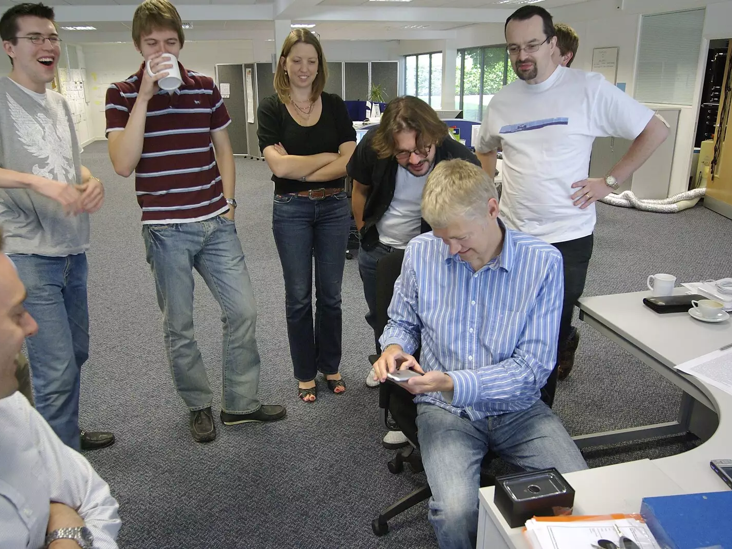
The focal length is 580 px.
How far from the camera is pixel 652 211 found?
6530 mm

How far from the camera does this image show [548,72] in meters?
2.18

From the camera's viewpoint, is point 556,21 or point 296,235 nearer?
point 296,235

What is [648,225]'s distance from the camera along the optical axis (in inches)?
233

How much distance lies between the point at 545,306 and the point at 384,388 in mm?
546

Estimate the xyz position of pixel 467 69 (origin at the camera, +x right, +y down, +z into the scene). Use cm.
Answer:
(225, -456, 1296)

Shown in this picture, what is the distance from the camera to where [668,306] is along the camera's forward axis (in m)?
1.98

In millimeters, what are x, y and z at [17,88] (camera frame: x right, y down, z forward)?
(-1050, -561, 1750)

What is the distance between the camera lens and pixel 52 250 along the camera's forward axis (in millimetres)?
1807

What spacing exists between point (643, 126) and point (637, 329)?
83cm

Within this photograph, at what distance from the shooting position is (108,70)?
50.2 feet

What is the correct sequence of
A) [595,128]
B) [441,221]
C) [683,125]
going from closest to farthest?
[441,221] → [595,128] → [683,125]

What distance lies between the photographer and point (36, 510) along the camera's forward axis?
3.30ft

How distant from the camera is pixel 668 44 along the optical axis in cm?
700

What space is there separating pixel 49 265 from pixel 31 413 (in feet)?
2.93

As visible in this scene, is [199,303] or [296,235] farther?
[199,303]

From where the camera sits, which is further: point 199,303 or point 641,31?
point 641,31

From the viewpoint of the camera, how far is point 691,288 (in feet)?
7.00

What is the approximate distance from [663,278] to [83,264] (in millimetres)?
2030

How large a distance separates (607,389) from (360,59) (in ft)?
50.9

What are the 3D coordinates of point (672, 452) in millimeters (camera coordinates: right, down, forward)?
(1236, 718, 2356)

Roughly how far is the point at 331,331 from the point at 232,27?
1148 centimetres

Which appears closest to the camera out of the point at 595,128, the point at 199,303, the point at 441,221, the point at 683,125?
the point at 441,221
